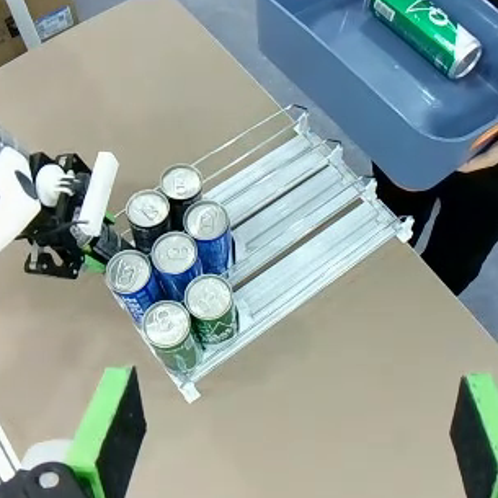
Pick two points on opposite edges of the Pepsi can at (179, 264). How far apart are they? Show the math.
Actual size ≈ 4.9 cm
Edges: (156, 273), (197, 259)
Size in the image = √((197 − 156)² + (273 − 259)²) = 43 px
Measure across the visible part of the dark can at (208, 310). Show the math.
Actual size ≈ 4.5 cm
Edges: (192, 316), (232, 303)
Size in the image = √((232 − 192)² + (316 − 303)²) = 42 px
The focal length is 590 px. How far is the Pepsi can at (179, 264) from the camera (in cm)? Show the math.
Distance from the camera = focal length × actual size ÷ size in the image = 590 × 4.9 ÷ 43 = 67.2 cm
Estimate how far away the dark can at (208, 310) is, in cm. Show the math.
Distance from the camera = focal length × actual size ÷ size in the image = 590 × 4.5 ÷ 42 = 63.2 cm
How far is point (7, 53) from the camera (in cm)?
197.3
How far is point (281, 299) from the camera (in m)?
0.76
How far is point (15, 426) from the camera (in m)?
0.68
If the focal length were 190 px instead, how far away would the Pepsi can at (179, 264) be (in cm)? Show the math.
Distance from the camera = focal length × actual size ÷ size in the image = 190 × 4.9 ÷ 43 = 21.7 cm
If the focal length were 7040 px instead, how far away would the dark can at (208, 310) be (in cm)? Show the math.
Distance from the camera = focal length × actual size ÷ size in the image = 7040 × 4.5 ÷ 42 = 754.3 cm
